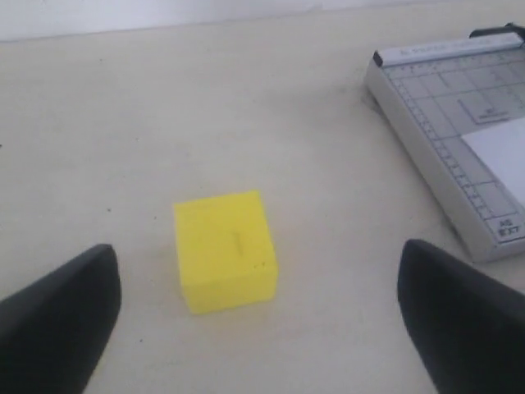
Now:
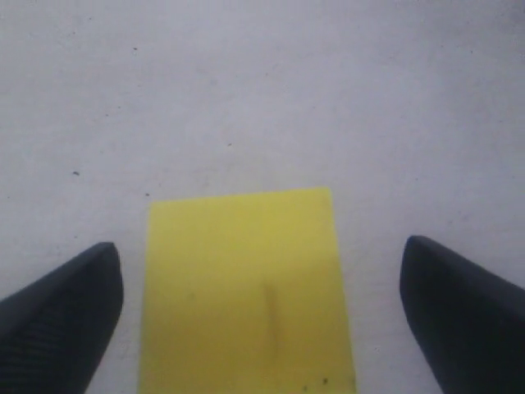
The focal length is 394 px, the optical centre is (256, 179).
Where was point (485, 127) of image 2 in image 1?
[336, 168]
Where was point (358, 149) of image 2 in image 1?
[271, 184]
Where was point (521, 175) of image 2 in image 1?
[355, 190]
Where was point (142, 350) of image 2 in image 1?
[175, 267]
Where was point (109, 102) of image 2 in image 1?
[120, 169]
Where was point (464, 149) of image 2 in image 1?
[326, 180]
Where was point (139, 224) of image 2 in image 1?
[148, 236]
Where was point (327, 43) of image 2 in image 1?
[249, 128]
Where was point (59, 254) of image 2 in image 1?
hidden
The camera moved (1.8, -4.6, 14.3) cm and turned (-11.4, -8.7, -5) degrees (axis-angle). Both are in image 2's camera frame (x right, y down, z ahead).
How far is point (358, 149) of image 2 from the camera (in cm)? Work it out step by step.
Match in image 1: (271, 184)
Lens distortion: small
Without the rotation = (271, 184) rotated by (11.4, 8.7, 5) degrees = (336, 108)
Disparity in y = 108 − 149 = -41 px
Pixels from centre = 108 − 179 = -71 px
Depth = (focal length × move down − pixels from centre × move ahead) ÷ disparity = (394 × (-4.6) − (-71) × 14.3) ÷ (-41) = (-1812.4 − (-1015.3)) ÷ (-41) = -797.1 ÷ (-41) = 19.4 cm
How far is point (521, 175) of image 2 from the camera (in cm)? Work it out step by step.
Match in image 1: (355, 190)
Lens distortion: small
Without the rotation = (355, 190) rotated by (11.4, 8.7, 5) degrees = (426, 121)
Disparity in x = 426 − 521 = -95 px
Pixels from centre = 426 − 256 = 170 px
Depth = (focal length × move right − pixels from centre × move ahead) ÷ disparity = (394 × 1.8 − 170 × 14.3) ÷ (-95) = (709.2 − 2431) ÷ (-95) = -1721.8 ÷ (-95) = 18.1 cm
